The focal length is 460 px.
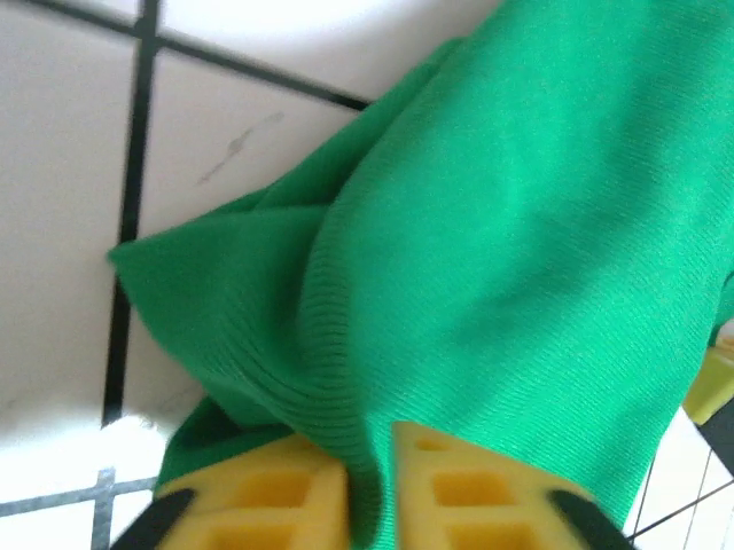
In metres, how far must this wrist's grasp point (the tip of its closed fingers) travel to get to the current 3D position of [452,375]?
0.03

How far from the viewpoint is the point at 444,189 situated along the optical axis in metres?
0.11

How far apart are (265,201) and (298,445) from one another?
0.183 feet

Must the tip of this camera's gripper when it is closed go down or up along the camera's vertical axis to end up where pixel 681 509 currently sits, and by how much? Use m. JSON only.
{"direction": "down", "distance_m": 0.134}

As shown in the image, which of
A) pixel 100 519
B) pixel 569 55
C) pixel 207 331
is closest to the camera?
pixel 207 331

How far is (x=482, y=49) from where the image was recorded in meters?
0.12

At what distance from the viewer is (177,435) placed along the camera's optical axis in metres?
0.11

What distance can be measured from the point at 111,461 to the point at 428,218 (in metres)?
0.09

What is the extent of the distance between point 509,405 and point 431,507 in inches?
2.83

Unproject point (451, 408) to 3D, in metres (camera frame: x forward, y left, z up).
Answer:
(0.117, -0.022, -0.034)

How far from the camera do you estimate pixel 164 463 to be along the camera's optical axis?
0.10 m

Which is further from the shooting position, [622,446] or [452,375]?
[622,446]

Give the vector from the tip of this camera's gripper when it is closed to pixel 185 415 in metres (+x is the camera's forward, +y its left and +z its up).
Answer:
(0.017, 0.045, 0.000)

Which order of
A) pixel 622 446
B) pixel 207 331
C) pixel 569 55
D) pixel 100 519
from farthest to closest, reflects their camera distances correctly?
1. pixel 622 446
2. pixel 569 55
3. pixel 100 519
4. pixel 207 331

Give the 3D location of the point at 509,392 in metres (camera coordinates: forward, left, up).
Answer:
(0.125, -0.040, -0.032)

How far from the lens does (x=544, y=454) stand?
0.14 m

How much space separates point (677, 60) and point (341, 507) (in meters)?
0.16

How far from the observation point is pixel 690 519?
34.2cm

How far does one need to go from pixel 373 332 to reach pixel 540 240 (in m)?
0.06

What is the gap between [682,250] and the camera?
144 mm

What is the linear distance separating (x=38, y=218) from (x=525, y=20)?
0.12 m

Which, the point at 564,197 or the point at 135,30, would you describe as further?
the point at 564,197

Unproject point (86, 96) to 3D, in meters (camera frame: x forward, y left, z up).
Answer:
(0.087, 0.054, 0.035)

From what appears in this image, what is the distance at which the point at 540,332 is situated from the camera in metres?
0.13

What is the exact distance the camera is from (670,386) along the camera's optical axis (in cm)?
15.4

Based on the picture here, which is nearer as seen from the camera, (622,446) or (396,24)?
(396,24)

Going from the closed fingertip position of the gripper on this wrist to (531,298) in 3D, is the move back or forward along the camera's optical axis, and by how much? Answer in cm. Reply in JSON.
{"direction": "forward", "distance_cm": 3.6}
